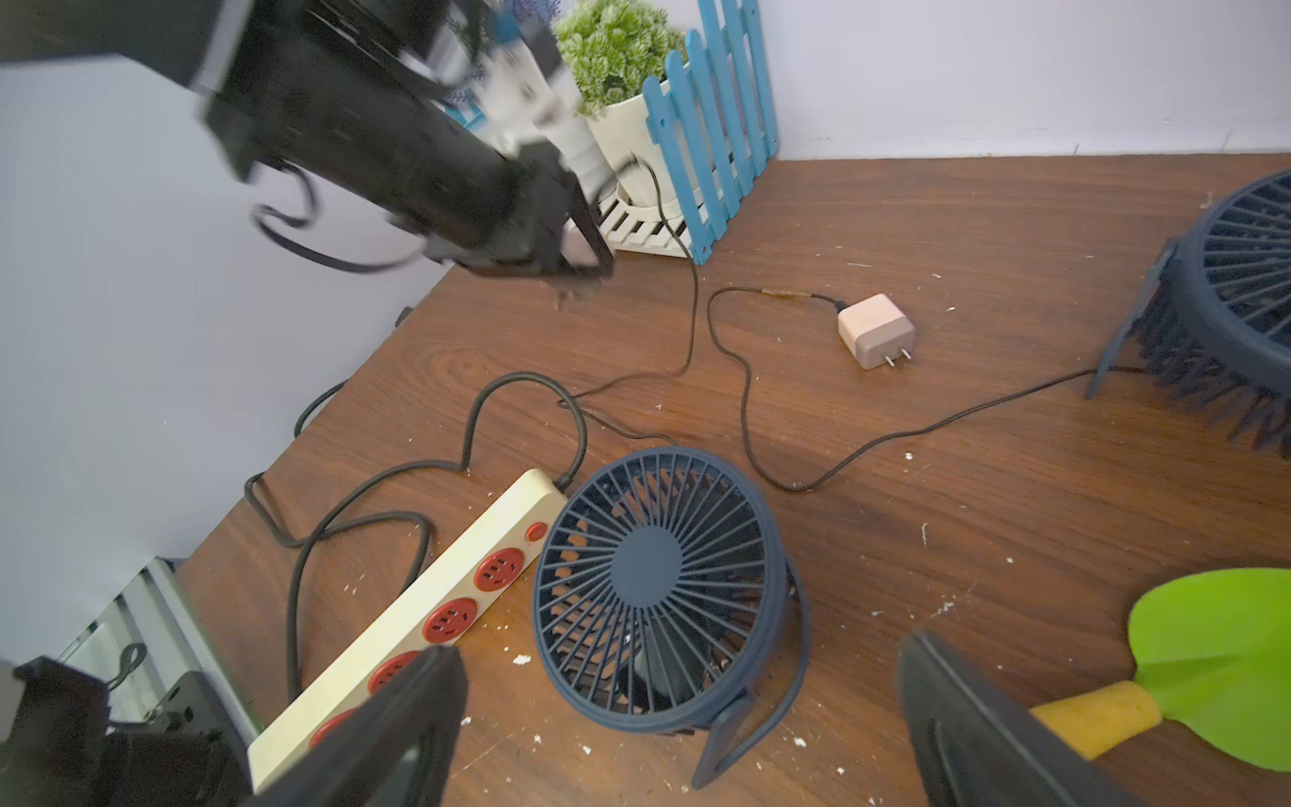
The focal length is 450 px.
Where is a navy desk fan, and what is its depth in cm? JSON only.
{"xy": [657, 565], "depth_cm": 21.6}
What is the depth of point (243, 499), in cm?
53.5
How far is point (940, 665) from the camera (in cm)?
8.4
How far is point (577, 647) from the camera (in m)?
0.204
